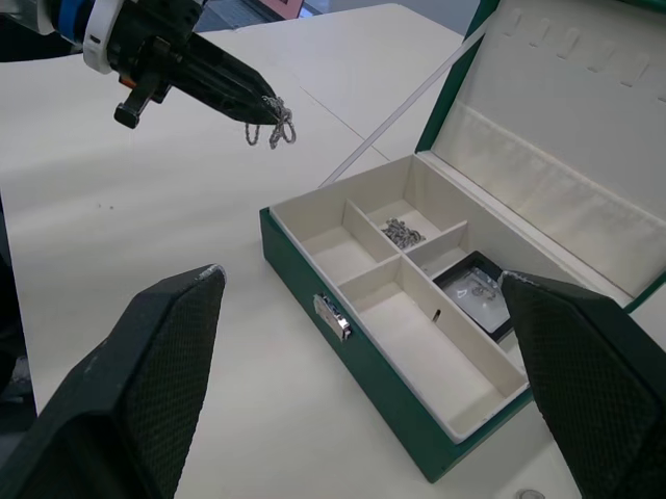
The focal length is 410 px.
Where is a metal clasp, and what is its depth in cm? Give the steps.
Location: (327, 311)
Edges: (314, 296), (349, 335)
Size in pixels = sqrt((349 - 314)^2 + (335 - 296)^2) = 52 px
Actual size: about 3.7 cm
Distance from the camera = focal length * actual size / size in pixels = 410 * 3.7 / 52 = 29.2 cm
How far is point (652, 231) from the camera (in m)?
0.27
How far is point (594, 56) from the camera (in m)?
0.28
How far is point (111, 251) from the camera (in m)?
0.37
